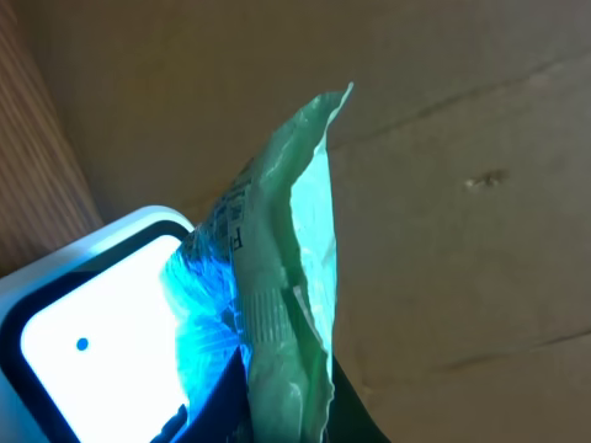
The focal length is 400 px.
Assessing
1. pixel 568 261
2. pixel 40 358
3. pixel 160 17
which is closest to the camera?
pixel 40 358

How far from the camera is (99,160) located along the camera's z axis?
256 mm

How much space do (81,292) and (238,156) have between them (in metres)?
0.136

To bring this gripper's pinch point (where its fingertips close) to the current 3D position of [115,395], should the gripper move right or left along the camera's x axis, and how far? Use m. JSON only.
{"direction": "left", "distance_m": 0.059}

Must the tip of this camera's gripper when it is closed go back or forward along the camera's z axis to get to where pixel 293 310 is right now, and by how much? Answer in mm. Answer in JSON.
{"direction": "back", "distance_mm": 22}

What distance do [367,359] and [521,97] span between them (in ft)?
0.562

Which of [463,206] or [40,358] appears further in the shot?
[463,206]

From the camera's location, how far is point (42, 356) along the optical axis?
0.379 ft

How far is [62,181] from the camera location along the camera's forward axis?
0.762 feet

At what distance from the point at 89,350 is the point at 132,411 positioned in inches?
1.04

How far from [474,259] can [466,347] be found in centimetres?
5.3

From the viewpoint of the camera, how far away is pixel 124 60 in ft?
0.816

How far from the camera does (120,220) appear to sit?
15.0 cm

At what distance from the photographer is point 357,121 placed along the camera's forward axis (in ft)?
0.755

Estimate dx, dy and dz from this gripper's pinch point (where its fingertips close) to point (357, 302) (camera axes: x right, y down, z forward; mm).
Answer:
(39, 14, 148)

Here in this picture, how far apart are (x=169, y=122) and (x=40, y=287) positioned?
0.506 ft

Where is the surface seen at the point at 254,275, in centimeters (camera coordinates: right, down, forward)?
(-0.8, 1.0, 7.6)

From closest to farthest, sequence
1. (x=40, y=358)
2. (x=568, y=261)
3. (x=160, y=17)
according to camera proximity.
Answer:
1. (x=40, y=358)
2. (x=568, y=261)
3. (x=160, y=17)

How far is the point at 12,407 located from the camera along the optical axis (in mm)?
107

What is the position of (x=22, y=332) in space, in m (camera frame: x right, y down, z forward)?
(-0.078, 0.032, 0.113)

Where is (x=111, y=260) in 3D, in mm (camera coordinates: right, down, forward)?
(-66, 14, 141)

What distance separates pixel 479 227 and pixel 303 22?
0.502 ft

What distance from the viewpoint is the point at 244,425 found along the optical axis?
0.063 m

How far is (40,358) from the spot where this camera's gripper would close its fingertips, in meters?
0.076

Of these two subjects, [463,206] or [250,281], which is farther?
[463,206]

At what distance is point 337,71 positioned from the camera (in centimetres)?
22.9
